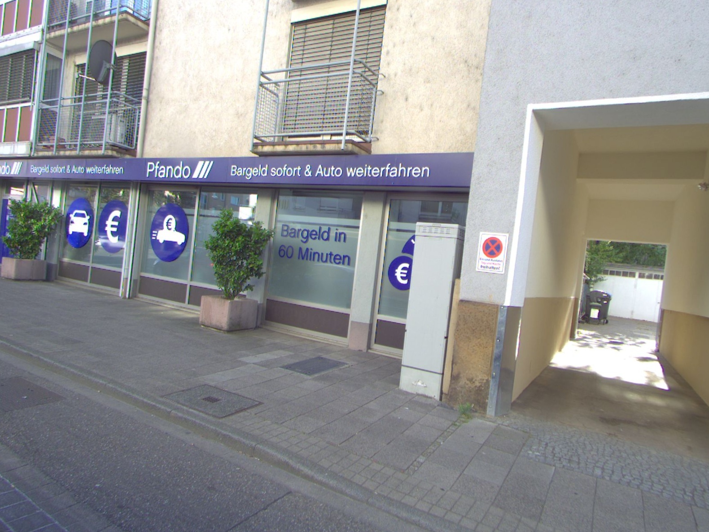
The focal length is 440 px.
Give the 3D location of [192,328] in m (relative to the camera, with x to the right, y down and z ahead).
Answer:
(-2.66, 0.99, 7.42)

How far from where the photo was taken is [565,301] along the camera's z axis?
31.4 feet

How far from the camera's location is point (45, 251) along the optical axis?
11915mm

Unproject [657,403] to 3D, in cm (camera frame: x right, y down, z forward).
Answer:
(415, 182, 583)

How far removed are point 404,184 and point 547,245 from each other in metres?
2.22

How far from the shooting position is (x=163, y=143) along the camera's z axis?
9.64m

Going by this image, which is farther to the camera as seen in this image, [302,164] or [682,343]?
[682,343]

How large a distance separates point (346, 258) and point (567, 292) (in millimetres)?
5670

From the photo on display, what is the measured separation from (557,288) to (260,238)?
533cm

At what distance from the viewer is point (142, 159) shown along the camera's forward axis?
9.15 meters

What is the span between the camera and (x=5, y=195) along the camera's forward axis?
1328cm

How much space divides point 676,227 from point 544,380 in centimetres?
784

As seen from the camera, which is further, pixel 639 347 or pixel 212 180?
pixel 639 347

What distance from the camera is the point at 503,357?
4.40 m

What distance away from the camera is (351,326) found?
698cm

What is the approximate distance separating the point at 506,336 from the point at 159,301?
7582 mm

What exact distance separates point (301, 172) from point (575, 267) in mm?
7703

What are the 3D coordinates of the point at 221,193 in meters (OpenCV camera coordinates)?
(-3.00, -1.56, 10.21)

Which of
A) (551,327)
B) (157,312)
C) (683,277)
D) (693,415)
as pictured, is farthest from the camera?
(683,277)

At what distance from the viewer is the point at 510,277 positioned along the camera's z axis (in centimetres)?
447

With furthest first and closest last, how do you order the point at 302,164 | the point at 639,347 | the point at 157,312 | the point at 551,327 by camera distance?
the point at 639,347 > the point at 157,312 > the point at 551,327 > the point at 302,164

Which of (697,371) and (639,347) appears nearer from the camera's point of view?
(697,371)

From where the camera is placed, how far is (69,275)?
446 inches
